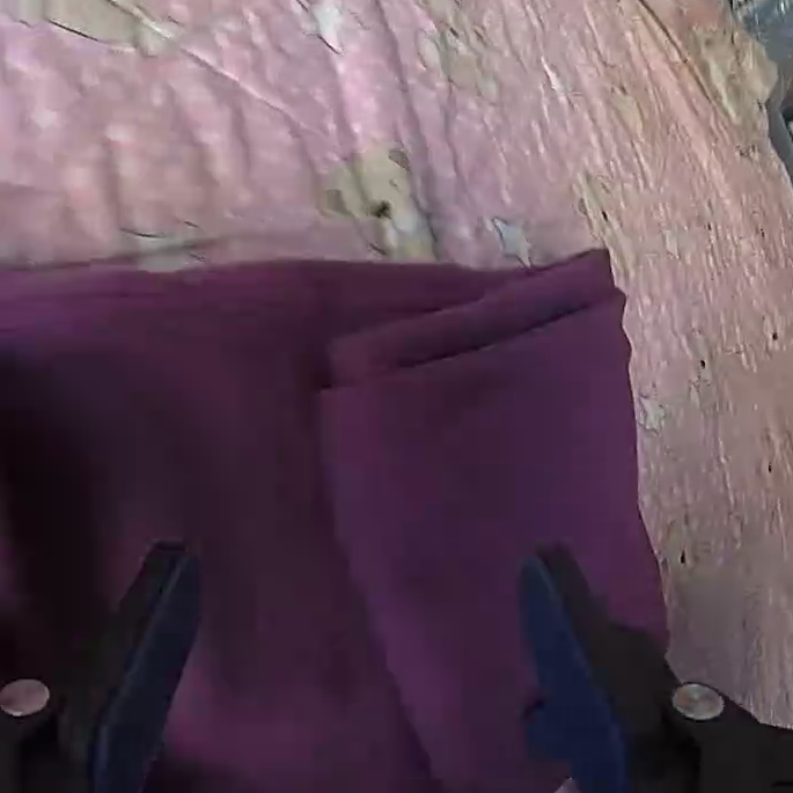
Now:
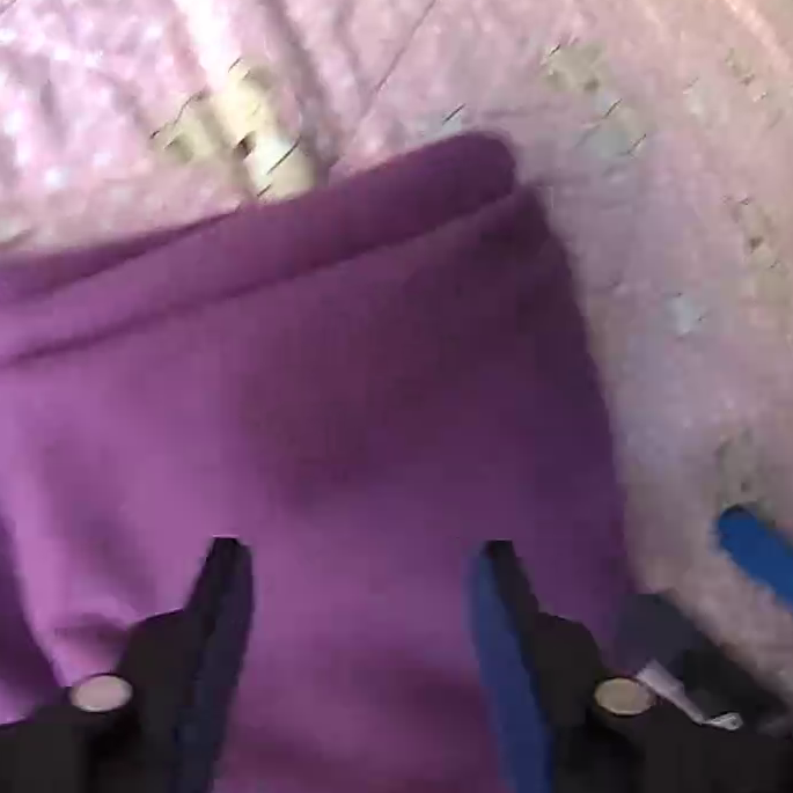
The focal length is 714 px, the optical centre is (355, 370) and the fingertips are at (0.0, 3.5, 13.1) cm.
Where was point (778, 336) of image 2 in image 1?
[711, 442]
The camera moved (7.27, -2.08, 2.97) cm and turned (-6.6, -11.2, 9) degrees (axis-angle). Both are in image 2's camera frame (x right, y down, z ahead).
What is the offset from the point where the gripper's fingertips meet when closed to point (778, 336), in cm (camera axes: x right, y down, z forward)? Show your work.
Same point in image 1: (711, 442)
Lens distortion: too large to triangulate
Depth by eye ≈ 29.5 cm
Right of the camera ≈ 20.0 cm
Down from the camera ≈ -1.6 cm
From the fingertips = (right, down, depth) - fingertips = (20.0, -1.6, 29.5) - (0.0, 3.5, 13.1) = (20.0, -5.1, 16.4) cm
Between the fingers? no
